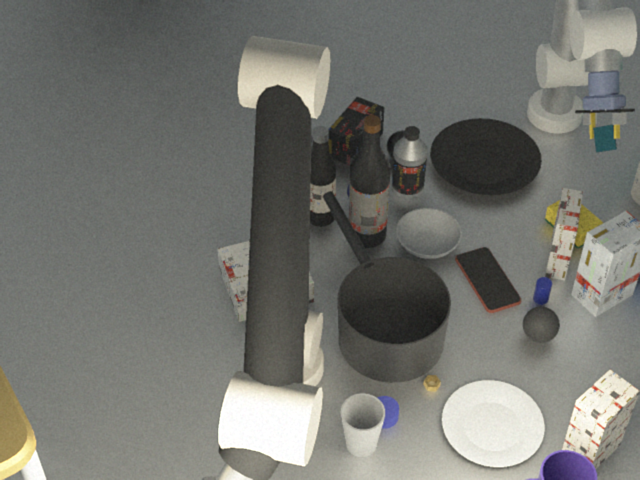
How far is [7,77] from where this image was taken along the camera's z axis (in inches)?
101.72

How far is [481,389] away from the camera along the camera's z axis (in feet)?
6.55

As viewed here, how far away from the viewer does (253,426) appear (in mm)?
1380

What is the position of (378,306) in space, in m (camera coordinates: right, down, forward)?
(0.110, 0.125, 2.131)

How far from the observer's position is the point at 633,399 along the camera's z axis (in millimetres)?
1813

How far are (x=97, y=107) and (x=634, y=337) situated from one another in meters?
1.25

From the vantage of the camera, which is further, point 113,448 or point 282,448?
point 113,448

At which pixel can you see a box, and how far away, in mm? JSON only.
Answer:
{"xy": [601, 418], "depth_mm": 1777}

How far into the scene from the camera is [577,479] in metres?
1.84

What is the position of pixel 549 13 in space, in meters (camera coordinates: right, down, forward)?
(0.554, -0.547, 2.740)

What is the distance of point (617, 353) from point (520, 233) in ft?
1.07

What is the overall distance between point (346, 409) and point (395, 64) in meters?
1.01

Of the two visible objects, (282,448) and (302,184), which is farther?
(302,184)

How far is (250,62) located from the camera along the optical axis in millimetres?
1551

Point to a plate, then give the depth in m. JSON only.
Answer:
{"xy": [493, 423], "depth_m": 1.959}

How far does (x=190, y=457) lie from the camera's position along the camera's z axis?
6.297 feet

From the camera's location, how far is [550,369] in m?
2.04

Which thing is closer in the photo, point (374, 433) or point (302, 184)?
point (302, 184)

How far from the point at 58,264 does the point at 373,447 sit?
73.4cm
